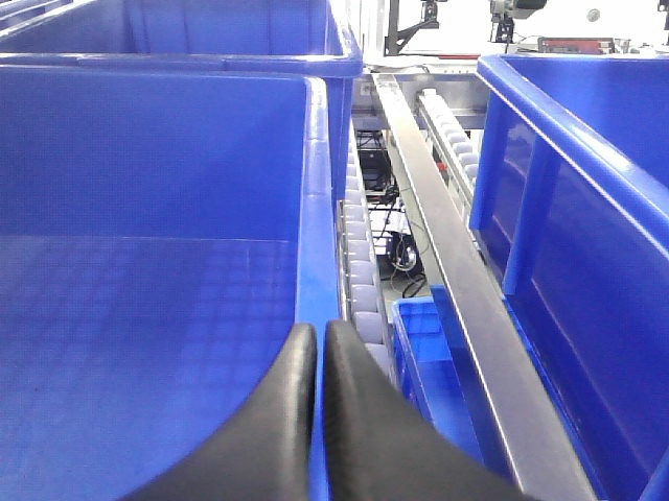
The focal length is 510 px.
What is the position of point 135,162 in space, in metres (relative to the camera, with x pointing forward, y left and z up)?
(0.442, 0.160, 0.056)

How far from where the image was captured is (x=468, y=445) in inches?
13.28

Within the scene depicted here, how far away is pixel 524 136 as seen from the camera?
0.398 metres

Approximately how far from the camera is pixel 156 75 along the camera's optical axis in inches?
15.94

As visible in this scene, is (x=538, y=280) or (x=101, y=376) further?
(x=538, y=280)

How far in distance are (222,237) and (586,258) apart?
1.002ft

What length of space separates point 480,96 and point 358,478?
3.323ft

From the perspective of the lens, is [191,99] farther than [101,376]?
Yes

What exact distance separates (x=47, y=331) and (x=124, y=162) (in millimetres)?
149

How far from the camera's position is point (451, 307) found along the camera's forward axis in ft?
1.227

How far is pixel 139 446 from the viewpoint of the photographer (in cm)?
29.9

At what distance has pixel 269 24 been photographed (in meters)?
0.859

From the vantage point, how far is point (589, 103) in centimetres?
46.5

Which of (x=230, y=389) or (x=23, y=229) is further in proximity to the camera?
(x=23, y=229)

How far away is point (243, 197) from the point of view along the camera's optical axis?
46.2 cm

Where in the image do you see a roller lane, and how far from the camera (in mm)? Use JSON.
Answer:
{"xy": [361, 271], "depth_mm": 482}

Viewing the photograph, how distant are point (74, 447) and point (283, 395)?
0.271 m

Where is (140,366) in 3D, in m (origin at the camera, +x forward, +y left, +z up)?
(0.353, 0.124, -0.095)
